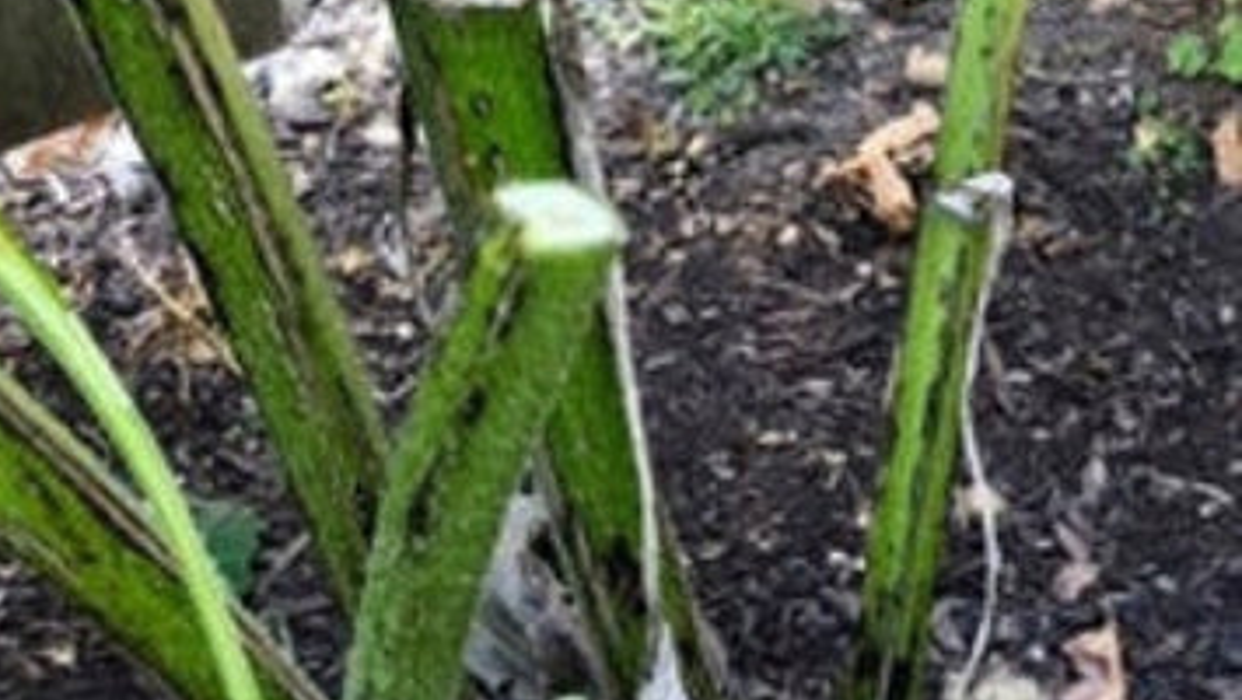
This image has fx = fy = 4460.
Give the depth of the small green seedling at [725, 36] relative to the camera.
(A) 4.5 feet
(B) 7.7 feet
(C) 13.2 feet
B
